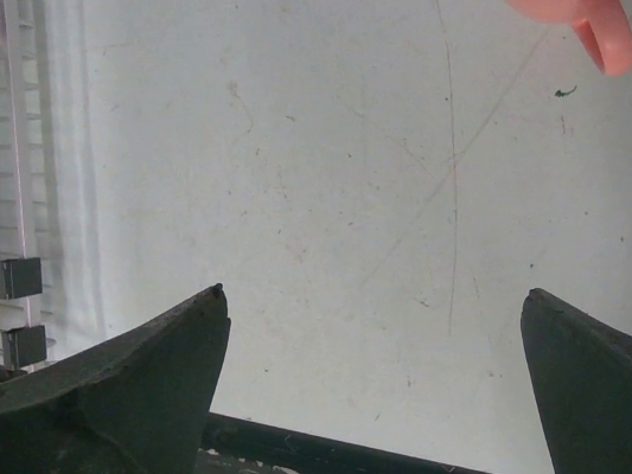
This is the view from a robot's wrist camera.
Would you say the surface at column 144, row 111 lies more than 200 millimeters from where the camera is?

Yep.

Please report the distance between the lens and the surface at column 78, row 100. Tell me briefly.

Roughly 480 millimeters.

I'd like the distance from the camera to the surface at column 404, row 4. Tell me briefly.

Approximately 327 millimeters.

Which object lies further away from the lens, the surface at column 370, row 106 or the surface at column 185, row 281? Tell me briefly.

The surface at column 185, row 281, I'd say.

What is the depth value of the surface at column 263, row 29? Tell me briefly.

Depth: 380 millimeters.

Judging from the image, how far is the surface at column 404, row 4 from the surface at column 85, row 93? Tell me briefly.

~298 millimeters

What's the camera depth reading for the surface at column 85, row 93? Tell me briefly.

Roughly 475 millimeters.

